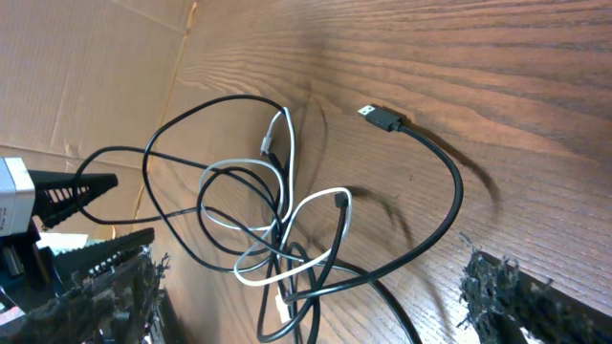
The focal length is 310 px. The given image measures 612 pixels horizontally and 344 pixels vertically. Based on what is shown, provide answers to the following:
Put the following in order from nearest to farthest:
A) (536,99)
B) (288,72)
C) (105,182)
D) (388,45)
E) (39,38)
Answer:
(536,99) < (388,45) < (105,182) < (288,72) < (39,38)

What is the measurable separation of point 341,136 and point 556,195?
16.9 centimetres

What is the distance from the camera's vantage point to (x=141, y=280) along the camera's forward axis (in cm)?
8.8

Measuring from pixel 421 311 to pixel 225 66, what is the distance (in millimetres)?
502

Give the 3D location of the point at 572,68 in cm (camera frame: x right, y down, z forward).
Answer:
(14.4, -5.5, 16.5)

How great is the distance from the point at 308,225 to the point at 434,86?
6.59 inches

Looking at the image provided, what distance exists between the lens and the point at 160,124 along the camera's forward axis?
840mm

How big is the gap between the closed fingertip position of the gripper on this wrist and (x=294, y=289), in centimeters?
22.0

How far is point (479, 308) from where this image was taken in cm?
8.1

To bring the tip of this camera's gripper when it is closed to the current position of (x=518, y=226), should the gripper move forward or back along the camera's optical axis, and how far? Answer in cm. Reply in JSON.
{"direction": "forward", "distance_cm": 7.5}

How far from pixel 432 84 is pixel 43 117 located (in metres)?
0.835

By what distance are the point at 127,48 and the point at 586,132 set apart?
0.875m

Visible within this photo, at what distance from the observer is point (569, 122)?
16.1 centimetres

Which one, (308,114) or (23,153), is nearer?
(308,114)

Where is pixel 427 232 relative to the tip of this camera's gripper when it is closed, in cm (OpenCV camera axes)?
(8.5, 0.8, 11.5)

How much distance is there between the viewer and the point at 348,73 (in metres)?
0.300

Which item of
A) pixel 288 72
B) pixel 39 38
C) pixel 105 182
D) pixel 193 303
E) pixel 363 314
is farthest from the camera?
pixel 39 38

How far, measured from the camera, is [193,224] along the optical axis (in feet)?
1.746

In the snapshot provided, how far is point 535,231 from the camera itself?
6.44 inches

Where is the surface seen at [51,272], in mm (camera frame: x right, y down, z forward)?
(-193, 79, 235)

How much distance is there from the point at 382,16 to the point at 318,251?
222mm

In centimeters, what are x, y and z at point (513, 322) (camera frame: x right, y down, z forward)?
(4.7, 3.4, 6.9)

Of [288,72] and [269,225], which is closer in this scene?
[269,225]

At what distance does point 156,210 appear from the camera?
2.363 feet

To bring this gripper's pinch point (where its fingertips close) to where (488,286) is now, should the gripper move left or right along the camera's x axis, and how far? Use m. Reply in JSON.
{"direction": "right", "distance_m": 0.047}

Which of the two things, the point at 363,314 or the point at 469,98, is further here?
the point at 363,314

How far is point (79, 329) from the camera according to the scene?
0.066 metres
